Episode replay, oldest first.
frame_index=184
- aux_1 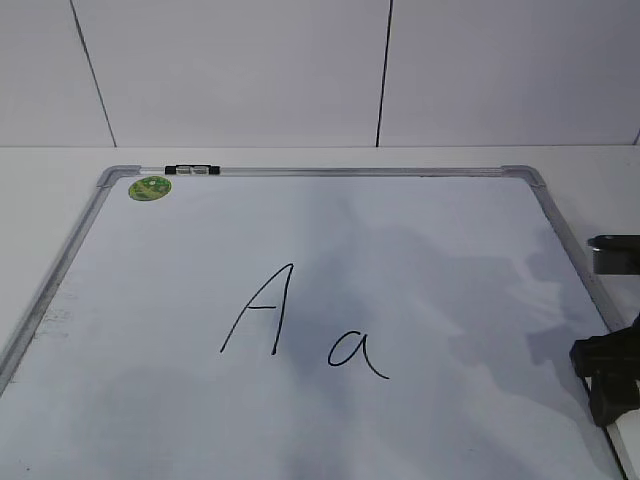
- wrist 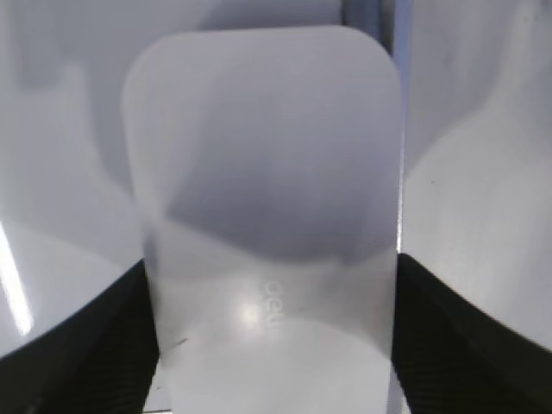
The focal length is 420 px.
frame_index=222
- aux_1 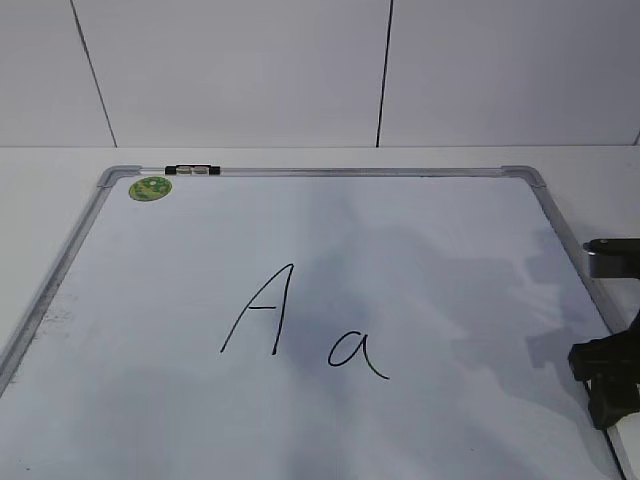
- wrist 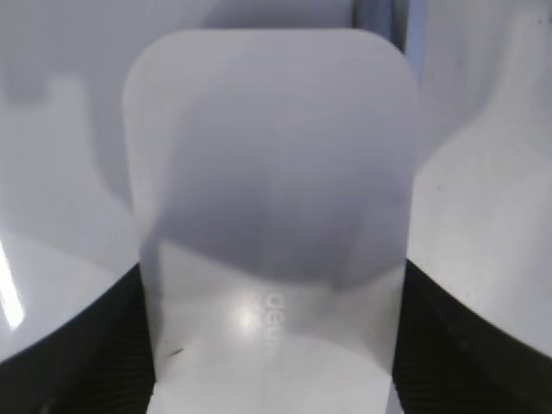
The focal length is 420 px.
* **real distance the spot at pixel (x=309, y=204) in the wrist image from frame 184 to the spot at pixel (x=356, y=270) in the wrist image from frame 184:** 0.02 metres
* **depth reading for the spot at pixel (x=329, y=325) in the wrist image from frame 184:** 0.11 metres
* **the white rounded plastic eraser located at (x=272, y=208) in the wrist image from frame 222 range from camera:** 0.09 metres
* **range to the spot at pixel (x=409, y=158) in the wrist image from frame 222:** 0.09 metres
